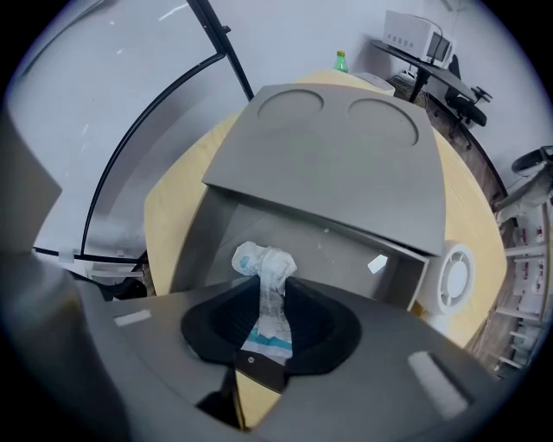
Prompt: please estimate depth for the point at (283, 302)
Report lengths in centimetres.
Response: 10.1 cm

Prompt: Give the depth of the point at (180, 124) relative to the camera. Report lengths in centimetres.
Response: 49.0 cm

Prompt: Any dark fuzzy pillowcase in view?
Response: no

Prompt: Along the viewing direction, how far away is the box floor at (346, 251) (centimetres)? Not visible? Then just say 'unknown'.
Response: 12.1 cm

